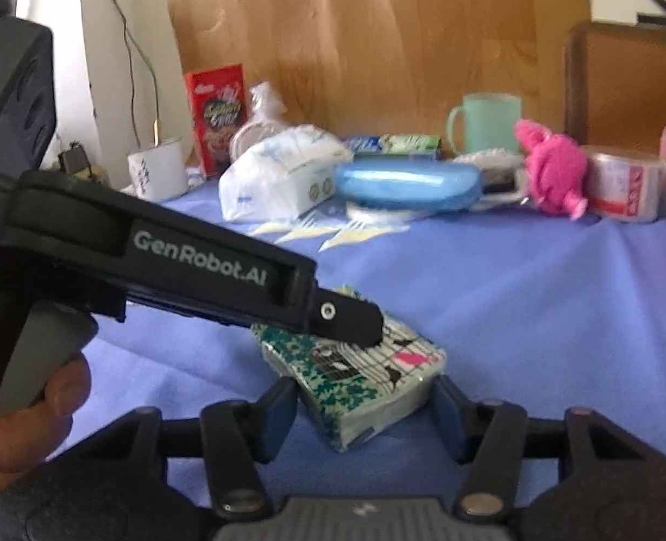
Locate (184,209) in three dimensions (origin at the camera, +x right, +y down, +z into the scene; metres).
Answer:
(-0.178, -0.073, 0.460)

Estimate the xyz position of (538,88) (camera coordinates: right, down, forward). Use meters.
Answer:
(0.300, -0.277, 0.504)

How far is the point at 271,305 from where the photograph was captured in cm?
9.3

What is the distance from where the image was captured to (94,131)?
0.721 meters

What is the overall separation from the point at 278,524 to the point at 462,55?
0.638m

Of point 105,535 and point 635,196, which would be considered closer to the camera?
point 105,535

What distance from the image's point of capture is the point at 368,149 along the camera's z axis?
23.28 inches

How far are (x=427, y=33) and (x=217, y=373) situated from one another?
579 mm

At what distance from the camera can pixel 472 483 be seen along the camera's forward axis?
0.059 meters

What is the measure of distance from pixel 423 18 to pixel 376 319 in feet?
1.915

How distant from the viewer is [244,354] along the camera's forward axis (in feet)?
0.652

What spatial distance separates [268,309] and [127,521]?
0.057 metres

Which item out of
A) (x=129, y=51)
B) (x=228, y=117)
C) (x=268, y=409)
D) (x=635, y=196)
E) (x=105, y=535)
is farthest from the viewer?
(x=129, y=51)

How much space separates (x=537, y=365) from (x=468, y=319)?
47mm

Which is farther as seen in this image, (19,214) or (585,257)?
(585,257)

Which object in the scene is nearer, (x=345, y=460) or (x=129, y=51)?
(x=345, y=460)

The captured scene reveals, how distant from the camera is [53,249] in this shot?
70 millimetres

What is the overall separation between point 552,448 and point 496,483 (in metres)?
0.032

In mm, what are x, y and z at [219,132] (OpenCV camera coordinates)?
(-185, -223, 612)

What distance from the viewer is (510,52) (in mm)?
498

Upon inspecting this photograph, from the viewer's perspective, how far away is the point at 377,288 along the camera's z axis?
9.40 inches

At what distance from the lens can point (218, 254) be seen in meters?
0.087

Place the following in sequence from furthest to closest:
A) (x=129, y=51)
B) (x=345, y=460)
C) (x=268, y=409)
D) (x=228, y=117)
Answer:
(x=129, y=51) → (x=228, y=117) → (x=345, y=460) → (x=268, y=409)
